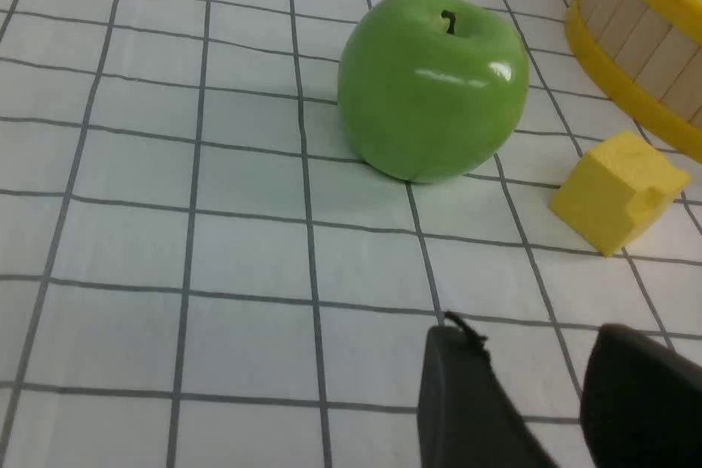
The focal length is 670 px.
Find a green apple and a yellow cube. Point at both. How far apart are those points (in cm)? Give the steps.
Green apple: at (432, 84), depth ≈ 26.3 cm
Yellow cube: at (617, 189), depth ≈ 28.6 cm
Gap across the image ≈ 9.2 cm
Depth gap = 28.6 - 26.3 = 2.3 cm
Straight-line distance = √(gap across the image² + depth gap²) = √(9.2² + 2.3²) = 9.5 cm
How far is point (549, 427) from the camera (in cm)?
23.6
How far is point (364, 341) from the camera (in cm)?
24.5
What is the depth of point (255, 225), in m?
0.273
